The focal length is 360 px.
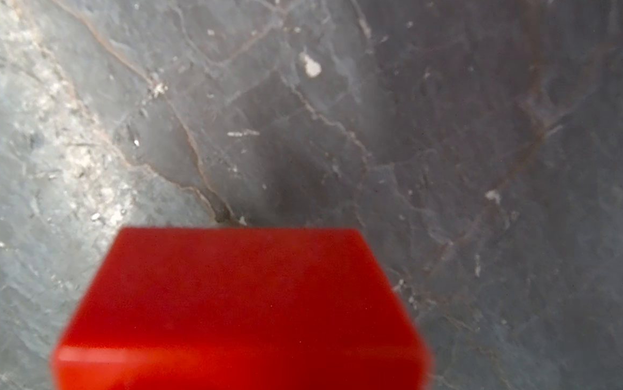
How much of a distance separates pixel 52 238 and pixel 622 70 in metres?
0.144

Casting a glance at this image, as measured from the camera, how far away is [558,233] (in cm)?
11.6

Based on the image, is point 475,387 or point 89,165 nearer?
point 89,165

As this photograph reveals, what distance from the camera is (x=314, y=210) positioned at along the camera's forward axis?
96mm

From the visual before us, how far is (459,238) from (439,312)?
0.023 meters

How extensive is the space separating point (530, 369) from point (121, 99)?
0.142m

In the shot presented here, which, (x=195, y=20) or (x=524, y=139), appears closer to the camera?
(x=195, y=20)

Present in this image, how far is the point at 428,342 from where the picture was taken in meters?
0.121

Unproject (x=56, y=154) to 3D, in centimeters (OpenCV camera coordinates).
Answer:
(-6.0, -0.9, 7.4)

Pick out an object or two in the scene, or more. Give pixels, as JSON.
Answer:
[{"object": "red brick", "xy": [238, 354]}]

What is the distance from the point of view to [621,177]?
113 millimetres

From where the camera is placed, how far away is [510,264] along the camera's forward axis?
0.116 m

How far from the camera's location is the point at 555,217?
113mm

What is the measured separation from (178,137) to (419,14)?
0.060 metres

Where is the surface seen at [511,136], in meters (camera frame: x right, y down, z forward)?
(0.047, -0.014, 0.101)

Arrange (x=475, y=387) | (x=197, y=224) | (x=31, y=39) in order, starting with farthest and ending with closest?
1. (x=475, y=387)
2. (x=197, y=224)
3. (x=31, y=39)

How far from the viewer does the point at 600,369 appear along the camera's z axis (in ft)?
0.460

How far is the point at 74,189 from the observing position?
3.07 inches
